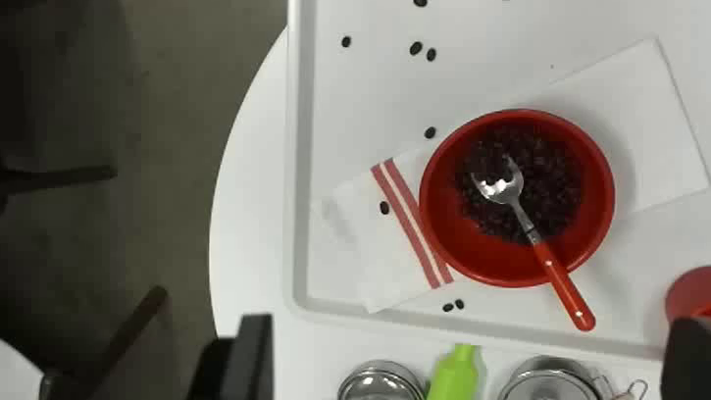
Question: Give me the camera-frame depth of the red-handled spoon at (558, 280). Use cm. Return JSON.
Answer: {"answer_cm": 63.8}

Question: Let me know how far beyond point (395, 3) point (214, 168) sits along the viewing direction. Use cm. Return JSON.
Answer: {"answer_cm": 98.6}

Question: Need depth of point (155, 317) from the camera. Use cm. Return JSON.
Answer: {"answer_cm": 183.0}

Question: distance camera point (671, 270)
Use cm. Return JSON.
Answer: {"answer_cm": 69.0}

